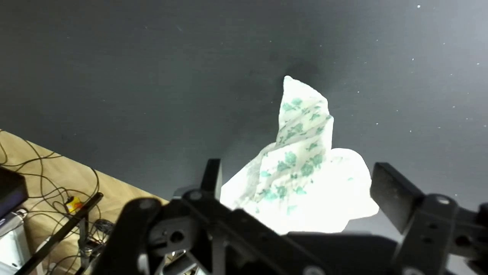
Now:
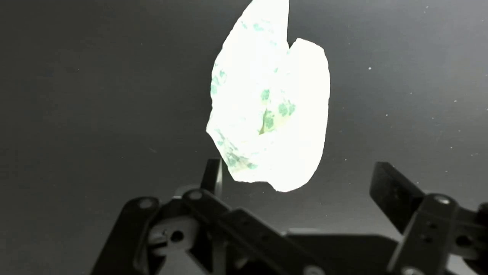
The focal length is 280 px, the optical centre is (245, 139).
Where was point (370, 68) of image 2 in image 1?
[419, 6]
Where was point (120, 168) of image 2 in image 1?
[141, 38]
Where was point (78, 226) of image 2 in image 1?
[82, 86]
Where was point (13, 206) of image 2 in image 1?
[19, 46]
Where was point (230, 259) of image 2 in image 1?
on the gripper
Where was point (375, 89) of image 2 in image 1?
[414, 29]
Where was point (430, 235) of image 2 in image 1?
on the gripper
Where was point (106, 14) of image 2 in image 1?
out of view
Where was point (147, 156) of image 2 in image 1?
[171, 33]
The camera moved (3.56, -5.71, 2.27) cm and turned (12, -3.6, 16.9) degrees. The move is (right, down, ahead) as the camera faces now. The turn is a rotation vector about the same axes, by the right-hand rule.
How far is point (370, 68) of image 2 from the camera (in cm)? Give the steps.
Match in image 1: (419, 6)
Lens distortion: small
Corrected for the turn = (419, 6) rotated by (-12, 3.6, -16.9) degrees = (391, 25)
Shift in y = 25 − 68 = -43 px
Pixels from centre = 25 − 139 = -114 px
Depth = (focal length × move down − pixels from centre × move ahead) / shift = (280 × (-5.71) − (-114) × 2.27) / (-43) = (-1598.8 − (-258.78)) / (-43) = -1340.02 / (-43) = 31.2 cm
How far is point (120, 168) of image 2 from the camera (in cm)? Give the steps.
Match in image 1: (141, 38)
Lens distortion: small
Corrected for the turn = (141, 38) rotated by (-12, 3.6, -16.9) degrees = (149, 131)
Shift in y = 131 − 168 = -37 px
Pixels from centre = 131 − 139 = -8 px
Depth = (focal length × move down − pixels from centre × move ahead) / shift = (280 × (-5.71) − (-8) × 2.27) / (-37) = (-1598.8 − (-18.16)) / (-37) = -1580.64 / (-37) = 42.7 cm
